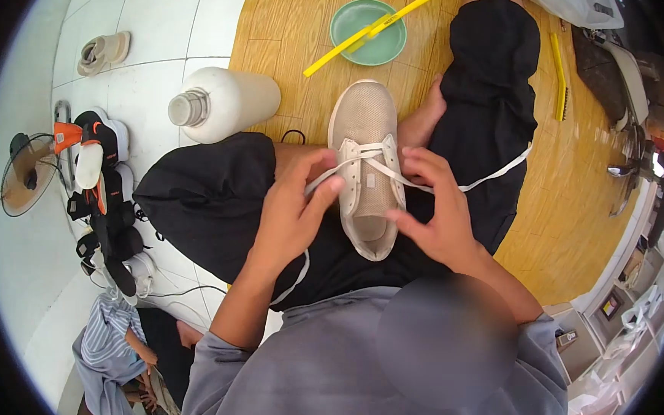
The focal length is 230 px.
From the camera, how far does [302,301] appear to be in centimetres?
37.2

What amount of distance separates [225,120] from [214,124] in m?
0.012

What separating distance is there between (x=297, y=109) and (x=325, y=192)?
206mm

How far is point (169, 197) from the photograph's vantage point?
257 mm

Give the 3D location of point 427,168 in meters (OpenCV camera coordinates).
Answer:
(0.100, -0.040, 0.229)

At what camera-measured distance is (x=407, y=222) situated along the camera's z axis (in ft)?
0.817

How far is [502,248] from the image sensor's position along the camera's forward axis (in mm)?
496

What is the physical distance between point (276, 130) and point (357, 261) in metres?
0.264

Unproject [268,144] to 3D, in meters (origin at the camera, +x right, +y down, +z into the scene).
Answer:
(-0.097, -0.094, 0.338)

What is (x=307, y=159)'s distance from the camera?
0.262 m

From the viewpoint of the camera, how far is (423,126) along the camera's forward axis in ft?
1.025

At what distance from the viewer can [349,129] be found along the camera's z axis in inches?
11.50

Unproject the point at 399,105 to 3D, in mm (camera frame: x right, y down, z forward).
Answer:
(115, -174, 363)

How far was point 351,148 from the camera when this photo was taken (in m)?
0.289

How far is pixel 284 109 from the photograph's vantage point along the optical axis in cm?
37.7
